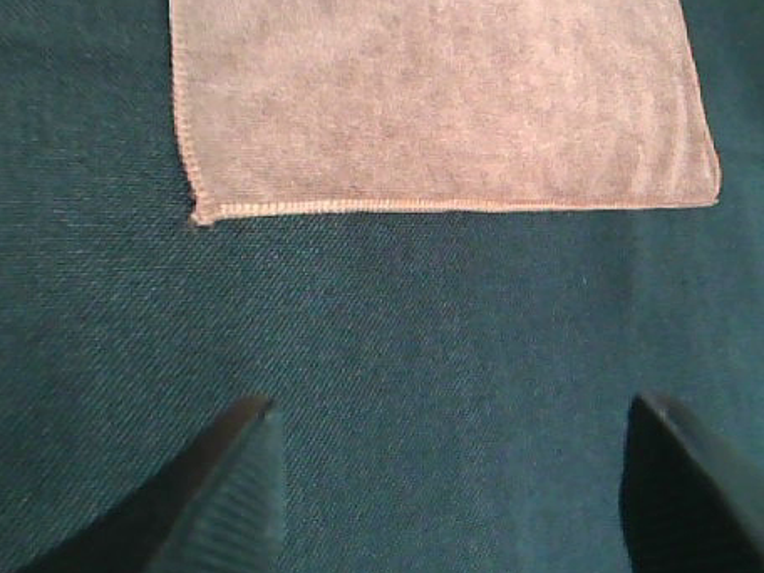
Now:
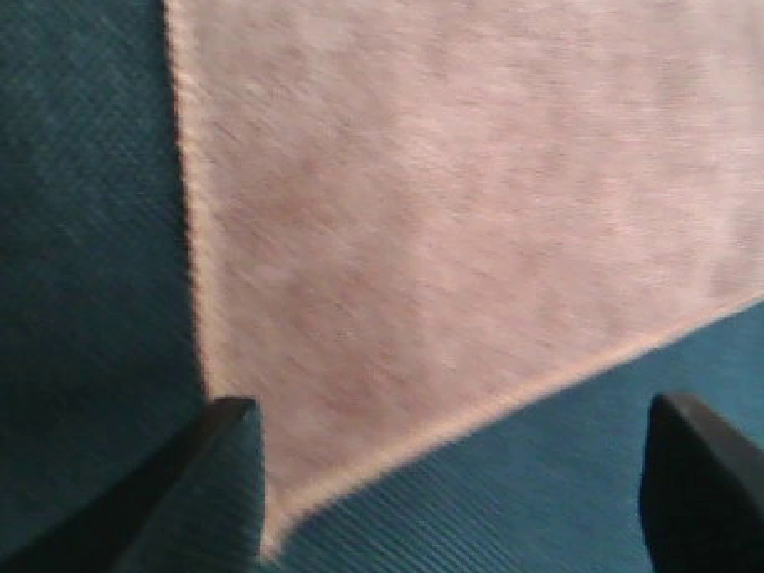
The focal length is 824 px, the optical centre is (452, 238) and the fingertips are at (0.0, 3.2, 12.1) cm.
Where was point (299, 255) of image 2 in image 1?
[233, 83]
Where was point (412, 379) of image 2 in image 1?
[303, 169]
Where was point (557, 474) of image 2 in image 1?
[404, 265]
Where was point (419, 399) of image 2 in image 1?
[308, 181]
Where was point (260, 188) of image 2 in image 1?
[212, 45]
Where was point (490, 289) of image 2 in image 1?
[358, 136]
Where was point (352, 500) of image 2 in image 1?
[262, 222]
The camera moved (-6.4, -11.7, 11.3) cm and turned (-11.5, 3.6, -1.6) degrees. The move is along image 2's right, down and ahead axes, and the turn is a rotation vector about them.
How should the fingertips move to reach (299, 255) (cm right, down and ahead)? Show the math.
Same point in image 1: (233, 83)
Lens distortion: small
Without the rotation = (233, 83) rotated by (11.5, -3.6, 1.6) degrees = (168, -110)
Disparity in y = -110 - 255 = -365 px
Pixels from centre = -110 - 238 = -348 px
Depth = (focal length * move down - pixels from centre * move ahead) / disparity = (824 * (-11.7) - (-348) * 11.3) / (-365) = (-9640.8 - (-3932.4)) / (-365) = -5708.4 / (-365) = 15.6 cm
Right of the camera = (x - centre x) * depth / focal length = (299 - 452) * 15.6 / 824 = -2.9 cm
Down from the camera = (y - centre y) * depth / focal length = (255 - 238) * 15.6 / 824 = 0.3 cm
Offset = (right, down, depth) - fingertips = (-2.9, 0.3, 15.6) - (0.0, 3.2, 12.1) = (-2.9, -2.9, 3.5) cm
Would the fingertips close on that exact spot? no
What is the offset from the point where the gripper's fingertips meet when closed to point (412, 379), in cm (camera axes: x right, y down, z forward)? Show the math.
Same point in image 1: (303, 169)
Lens distortion: small
Without the rotation = (303, 169) rotated by (11.5, -3.6, 1.6) degrees = (246, -10)
Disparity in y = -10 - 379 = -389 px
Pixels from centre = -10 - 238 = -248 px
Depth = (focal length * move down - pixels from centre * move ahead) / disparity = (824 * (-11.7) - (-248) * 11.3) / (-389) = (-9640.8 - (-2802.4)) / (-389) = -6838.4 / (-389) = 17.6 cm
Right of the camera = (x - centre x) * depth / focal length = (412 - 452) * 17.6 / 824 = -0.9 cm
Down from the camera = (y - centre y) * depth / focal length = (379 - 238) * 17.6 / 824 = 3.0 cm
Offset = (right, down, depth) - fingertips = (-0.9, 3.0, 17.6) - (0.0, 3.2, 12.1) = (-0.9, -0.2, 5.5) cm
Would the fingertips close on that exact spot? no
